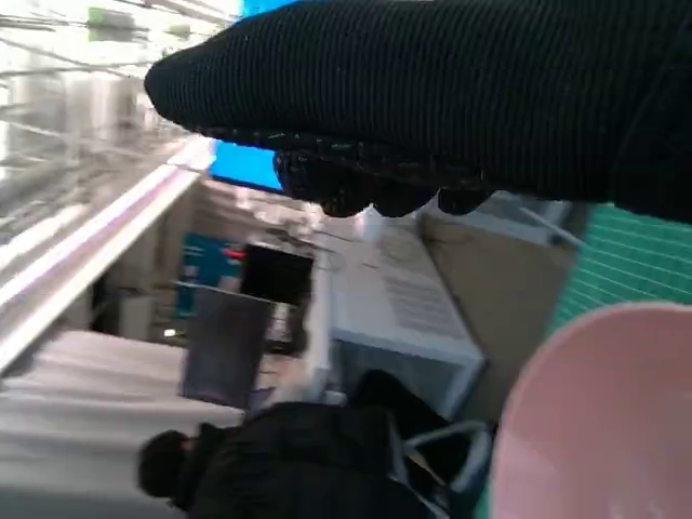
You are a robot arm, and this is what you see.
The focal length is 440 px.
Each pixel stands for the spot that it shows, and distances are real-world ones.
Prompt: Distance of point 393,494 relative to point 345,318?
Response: ~0.85 m

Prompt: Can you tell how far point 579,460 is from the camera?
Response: Its depth is about 0.23 m.

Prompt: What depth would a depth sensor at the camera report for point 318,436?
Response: 1.34 m, roughly.

